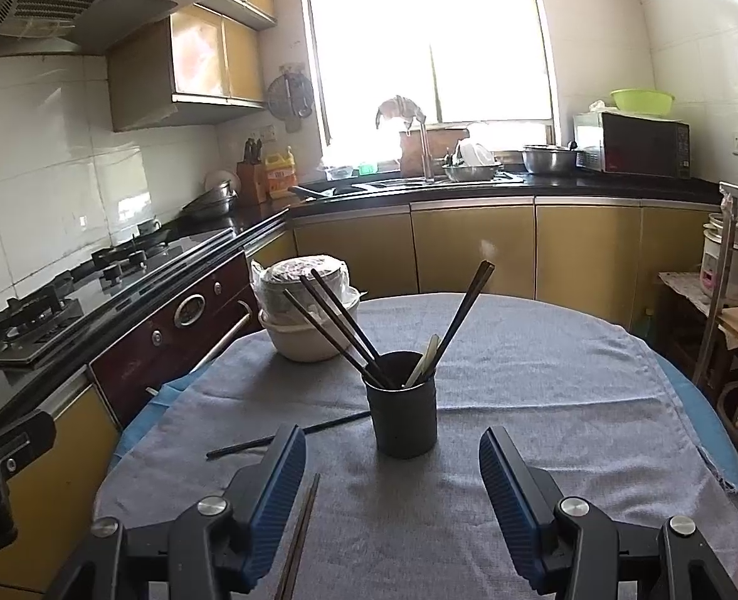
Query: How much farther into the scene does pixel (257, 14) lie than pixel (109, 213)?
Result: 22.0 centimetres.
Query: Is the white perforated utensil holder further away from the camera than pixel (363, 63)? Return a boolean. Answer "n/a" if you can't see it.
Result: n/a
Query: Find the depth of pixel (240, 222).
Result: 125.0 centimetres.
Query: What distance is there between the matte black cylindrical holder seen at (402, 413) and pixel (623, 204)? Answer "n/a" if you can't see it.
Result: 121.3 centimetres.
